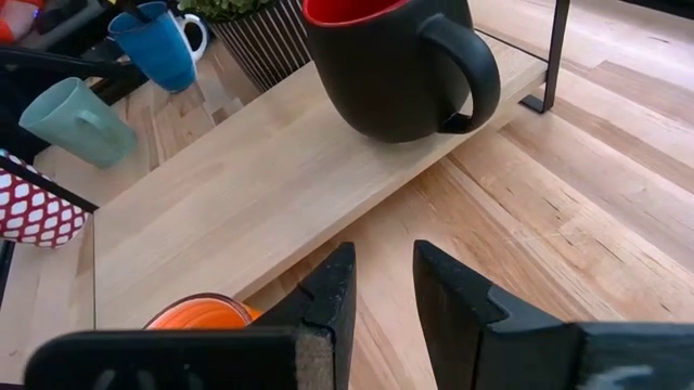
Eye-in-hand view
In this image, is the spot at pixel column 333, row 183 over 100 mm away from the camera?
Yes
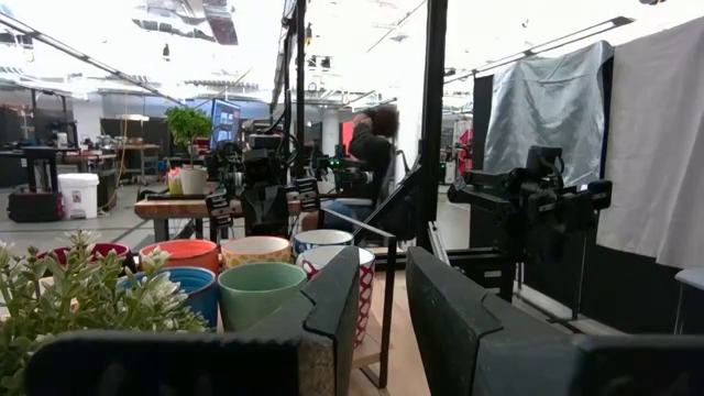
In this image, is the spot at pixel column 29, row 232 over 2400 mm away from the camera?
Yes
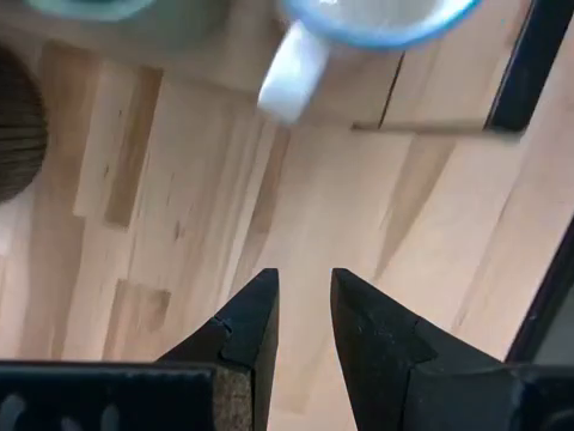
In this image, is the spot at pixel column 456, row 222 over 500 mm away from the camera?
No
